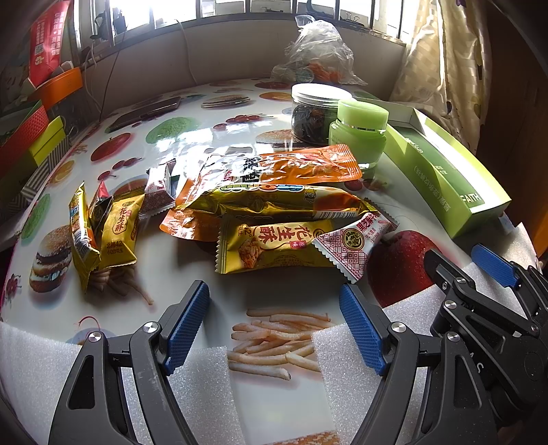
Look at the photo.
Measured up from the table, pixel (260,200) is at 26 mm.
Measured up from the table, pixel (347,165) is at 29 mm.
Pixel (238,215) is 21 mm above the table.
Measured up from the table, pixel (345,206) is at 21 mm.
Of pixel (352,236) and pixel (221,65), pixel (352,236) is lower.
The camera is 120 mm above the table.
